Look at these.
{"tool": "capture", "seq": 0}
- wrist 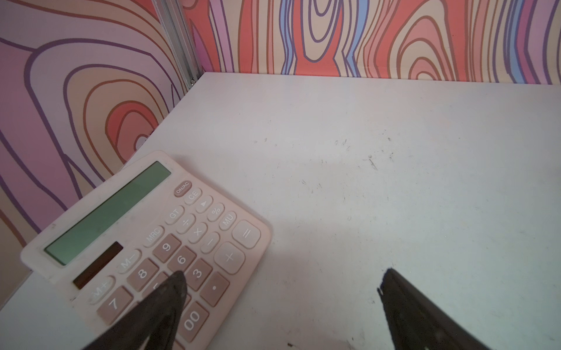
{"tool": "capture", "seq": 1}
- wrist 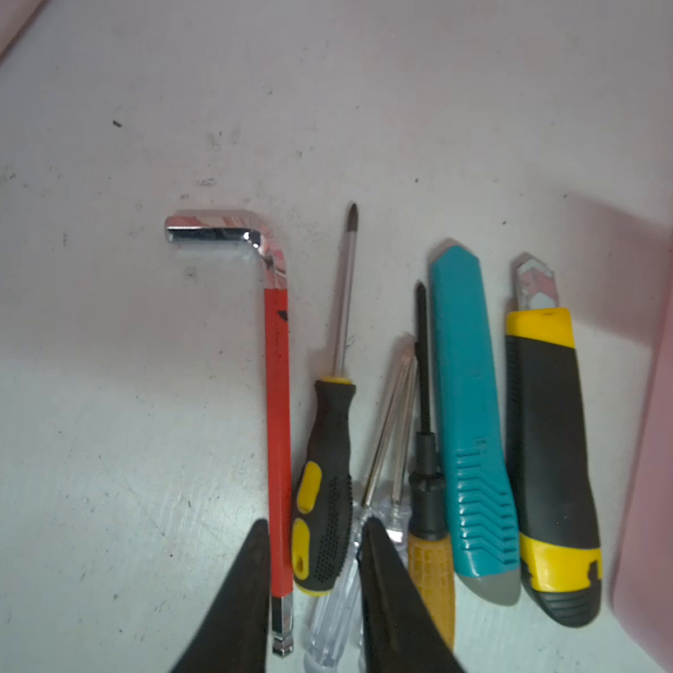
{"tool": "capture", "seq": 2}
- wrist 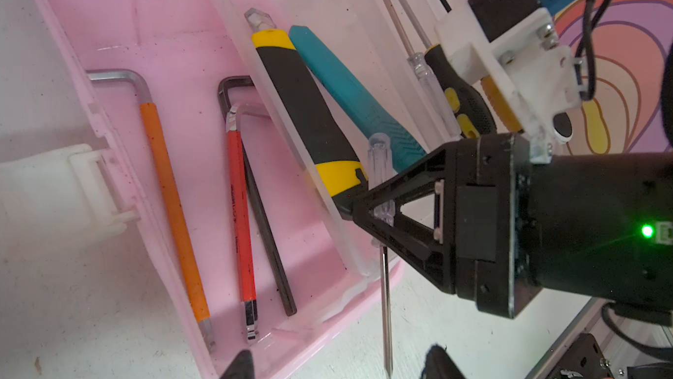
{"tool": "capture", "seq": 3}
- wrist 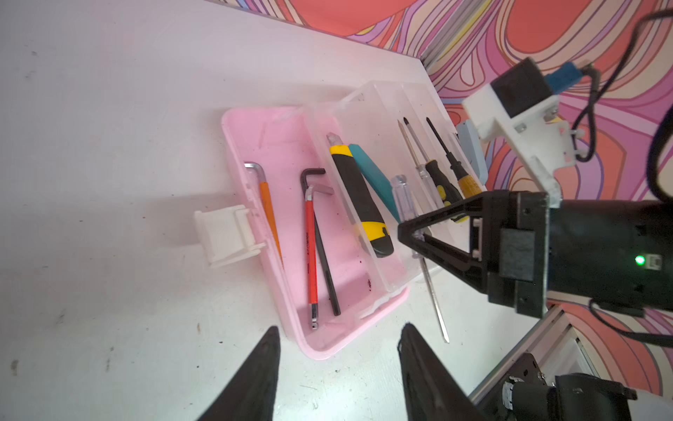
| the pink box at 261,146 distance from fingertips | 307mm |
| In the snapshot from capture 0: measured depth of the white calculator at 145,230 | 165mm |
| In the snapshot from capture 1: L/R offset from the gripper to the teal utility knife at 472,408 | Right: 75mm |
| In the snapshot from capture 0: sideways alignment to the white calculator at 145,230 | Left: 114mm |
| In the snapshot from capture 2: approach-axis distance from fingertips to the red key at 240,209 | 163mm |
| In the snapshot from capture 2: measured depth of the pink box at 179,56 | 290mm |
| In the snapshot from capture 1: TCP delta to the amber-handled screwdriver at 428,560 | Right: 53mm, down: 72mm, forward: 44mm |
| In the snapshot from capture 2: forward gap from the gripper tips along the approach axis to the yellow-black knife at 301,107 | 161mm |
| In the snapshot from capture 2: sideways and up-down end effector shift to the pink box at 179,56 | Left: 136mm, up: 50mm |
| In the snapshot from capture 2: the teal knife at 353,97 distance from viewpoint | 253mm |
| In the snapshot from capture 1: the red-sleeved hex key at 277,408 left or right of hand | Left |
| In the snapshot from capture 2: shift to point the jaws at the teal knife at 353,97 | Right: 15mm, up: 29mm |
